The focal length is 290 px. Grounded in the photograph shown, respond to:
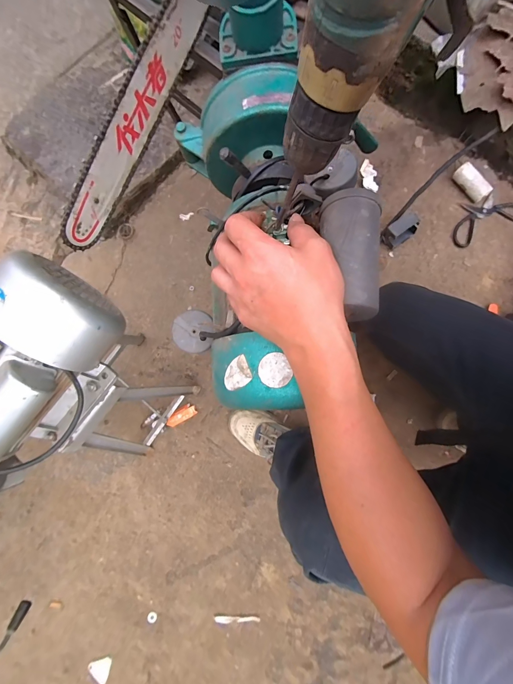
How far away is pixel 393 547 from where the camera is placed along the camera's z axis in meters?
0.207

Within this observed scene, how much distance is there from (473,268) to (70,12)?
1.553m

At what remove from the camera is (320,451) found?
0.767 ft

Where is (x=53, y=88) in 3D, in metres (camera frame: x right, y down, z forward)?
(-0.665, -0.828, 0.942)

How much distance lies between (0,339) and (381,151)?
976mm

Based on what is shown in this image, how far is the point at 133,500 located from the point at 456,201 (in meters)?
1.170

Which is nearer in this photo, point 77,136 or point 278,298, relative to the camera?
point 278,298

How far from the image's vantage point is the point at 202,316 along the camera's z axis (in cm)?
36.2

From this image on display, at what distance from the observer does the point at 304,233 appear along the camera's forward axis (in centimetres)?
24.5

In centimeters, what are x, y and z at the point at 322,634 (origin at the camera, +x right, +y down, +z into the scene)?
(15.7, 70.1, 69.1)

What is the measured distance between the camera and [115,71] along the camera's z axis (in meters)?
0.934

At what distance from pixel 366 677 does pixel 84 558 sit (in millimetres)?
731

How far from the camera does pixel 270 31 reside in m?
0.308

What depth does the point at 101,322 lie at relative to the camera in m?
0.364

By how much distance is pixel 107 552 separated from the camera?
0.723 meters

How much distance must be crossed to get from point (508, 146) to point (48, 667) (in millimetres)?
1683

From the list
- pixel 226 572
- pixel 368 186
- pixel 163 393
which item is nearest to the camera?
pixel 163 393

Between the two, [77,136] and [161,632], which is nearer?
[161,632]

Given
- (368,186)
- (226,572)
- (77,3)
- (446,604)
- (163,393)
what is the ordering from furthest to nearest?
1. (77,3)
2. (368,186)
3. (226,572)
4. (163,393)
5. (446,604)

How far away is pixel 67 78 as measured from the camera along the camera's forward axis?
0.940 meters

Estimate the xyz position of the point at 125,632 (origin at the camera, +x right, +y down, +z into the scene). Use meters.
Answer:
(-0.310, 0.688, 0.683)

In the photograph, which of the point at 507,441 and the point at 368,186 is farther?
the point at 368,186

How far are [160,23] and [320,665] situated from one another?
4.213ft
